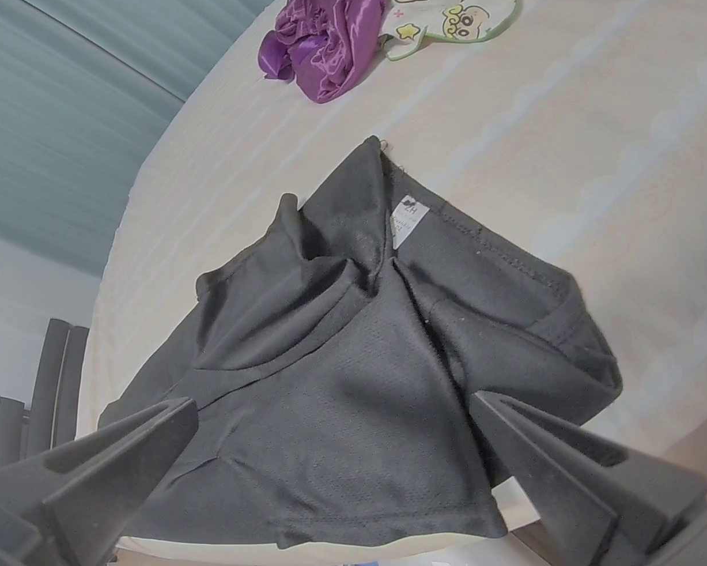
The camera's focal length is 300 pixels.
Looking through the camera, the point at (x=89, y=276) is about 186.8 centimeters away.
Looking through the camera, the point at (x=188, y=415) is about 8.1 centimeters away.
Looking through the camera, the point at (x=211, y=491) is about 18.6 centimeters away.
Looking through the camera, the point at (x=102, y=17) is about 75.5 centimeters away.
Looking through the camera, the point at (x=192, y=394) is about 23.3 centimeters away.
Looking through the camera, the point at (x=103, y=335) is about 56.3 centimeters away.
